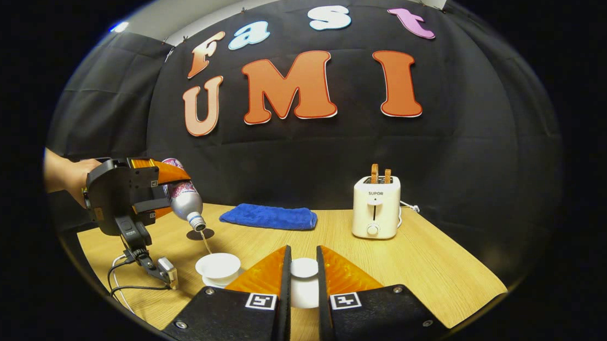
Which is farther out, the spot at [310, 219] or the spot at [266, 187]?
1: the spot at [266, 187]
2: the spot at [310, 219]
1: the spot at [266, 187]
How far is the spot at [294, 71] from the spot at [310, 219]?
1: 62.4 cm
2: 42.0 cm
1: 62.4 cm
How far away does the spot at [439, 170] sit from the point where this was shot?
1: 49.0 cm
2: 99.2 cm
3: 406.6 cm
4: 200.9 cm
1: 49.0 cm
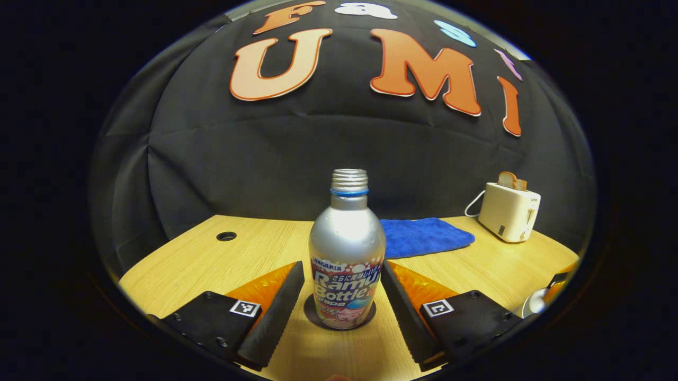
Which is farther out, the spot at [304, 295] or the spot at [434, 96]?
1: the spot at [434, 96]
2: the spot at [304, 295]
1: the spot at [434, 96]
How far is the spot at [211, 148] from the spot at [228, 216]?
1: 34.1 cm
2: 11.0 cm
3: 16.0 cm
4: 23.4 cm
4: 23.4 cm
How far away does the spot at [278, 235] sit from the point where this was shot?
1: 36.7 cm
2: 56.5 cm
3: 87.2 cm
1: 36.7 cm
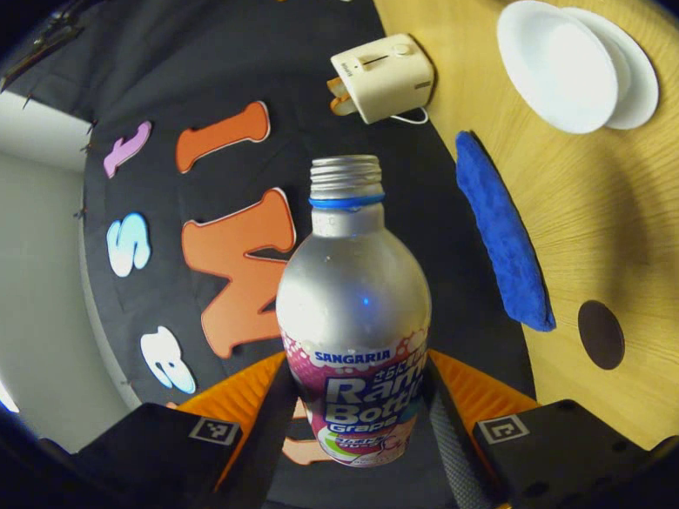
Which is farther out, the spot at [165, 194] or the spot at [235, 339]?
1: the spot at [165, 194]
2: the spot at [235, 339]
1: the spot at [165, 194]
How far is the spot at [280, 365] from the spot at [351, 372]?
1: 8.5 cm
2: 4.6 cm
2: 4.6 cm
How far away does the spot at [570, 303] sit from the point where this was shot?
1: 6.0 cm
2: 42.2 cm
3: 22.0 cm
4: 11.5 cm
3: 22.0 cm
